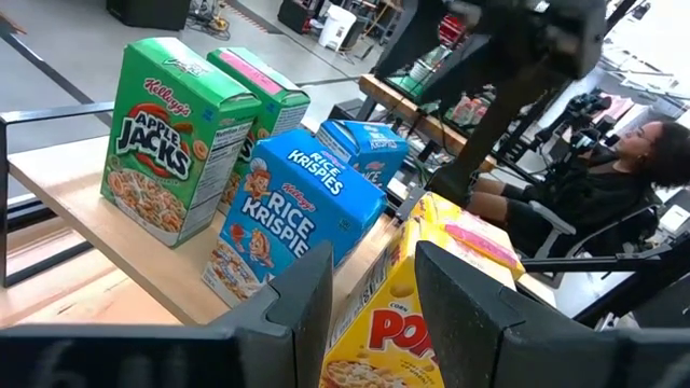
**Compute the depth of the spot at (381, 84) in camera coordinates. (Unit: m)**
Around 1.726 m.

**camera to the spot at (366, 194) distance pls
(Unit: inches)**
About 7.4 in.

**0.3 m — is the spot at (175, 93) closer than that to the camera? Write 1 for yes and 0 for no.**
1

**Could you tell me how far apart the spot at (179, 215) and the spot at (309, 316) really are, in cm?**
Just about 20.4 cm.

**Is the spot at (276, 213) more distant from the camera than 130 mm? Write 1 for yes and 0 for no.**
1

